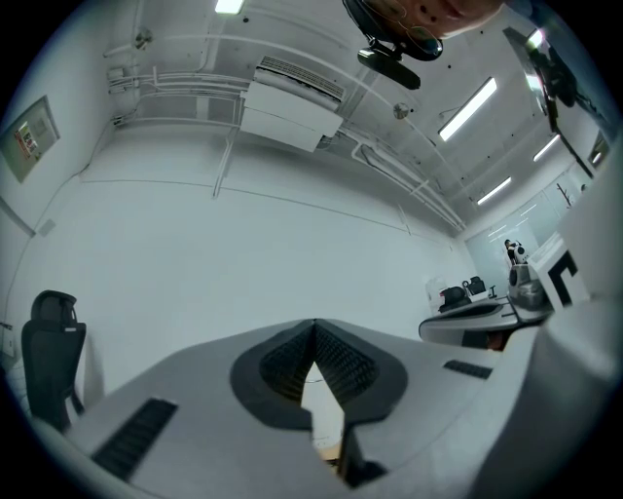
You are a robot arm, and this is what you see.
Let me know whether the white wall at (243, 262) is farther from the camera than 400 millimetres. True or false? True.
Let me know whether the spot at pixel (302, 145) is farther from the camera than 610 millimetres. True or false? True.
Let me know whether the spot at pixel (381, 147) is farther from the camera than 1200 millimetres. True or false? True.
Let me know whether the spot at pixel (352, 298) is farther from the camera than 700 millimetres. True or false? True.
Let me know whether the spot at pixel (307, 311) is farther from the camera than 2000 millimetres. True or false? False.
